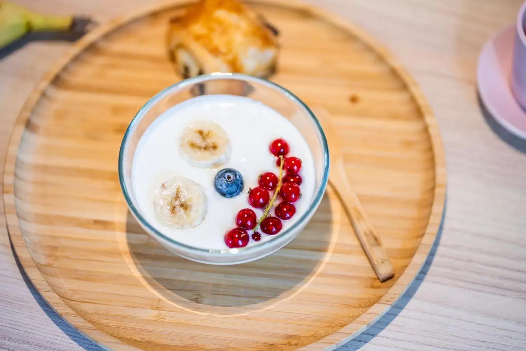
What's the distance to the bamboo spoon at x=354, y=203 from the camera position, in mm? 416 millimetres
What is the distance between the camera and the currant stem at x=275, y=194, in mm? 379 millimetres
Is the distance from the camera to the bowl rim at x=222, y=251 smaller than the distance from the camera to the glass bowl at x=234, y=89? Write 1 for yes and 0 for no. 1
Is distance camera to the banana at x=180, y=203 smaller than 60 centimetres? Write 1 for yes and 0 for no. 1
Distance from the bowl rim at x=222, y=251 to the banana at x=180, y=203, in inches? 1.6 inches
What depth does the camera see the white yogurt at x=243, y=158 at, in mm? 410 millimetres
